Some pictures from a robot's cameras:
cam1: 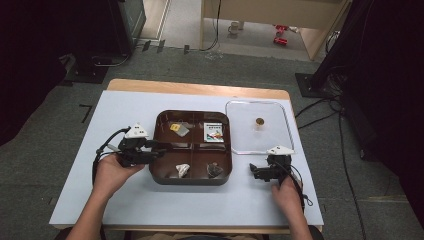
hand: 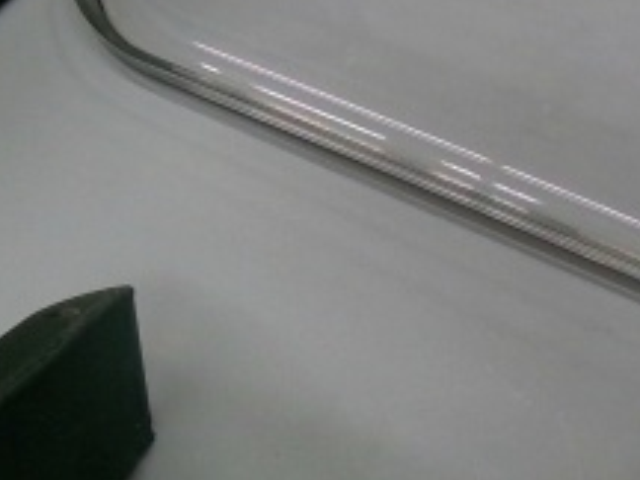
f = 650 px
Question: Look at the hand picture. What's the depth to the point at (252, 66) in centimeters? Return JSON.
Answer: {"result_cm": 17}

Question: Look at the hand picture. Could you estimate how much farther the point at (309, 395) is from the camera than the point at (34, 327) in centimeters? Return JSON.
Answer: {"result_cm": 5}

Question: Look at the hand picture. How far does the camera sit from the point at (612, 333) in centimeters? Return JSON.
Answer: {"result_cm": 13}

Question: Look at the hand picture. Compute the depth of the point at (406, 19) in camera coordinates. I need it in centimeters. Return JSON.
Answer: {"result_cm": 17}

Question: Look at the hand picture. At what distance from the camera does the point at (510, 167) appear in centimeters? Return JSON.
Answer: {"result_cm": 15}

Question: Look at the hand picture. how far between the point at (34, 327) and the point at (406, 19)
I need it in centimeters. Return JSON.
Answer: {"result_cm": 13}

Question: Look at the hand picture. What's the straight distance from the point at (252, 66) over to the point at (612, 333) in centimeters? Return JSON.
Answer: {"result_cm": 11}

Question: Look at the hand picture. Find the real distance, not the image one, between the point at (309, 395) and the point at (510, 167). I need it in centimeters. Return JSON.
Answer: {"result_cm": 7}

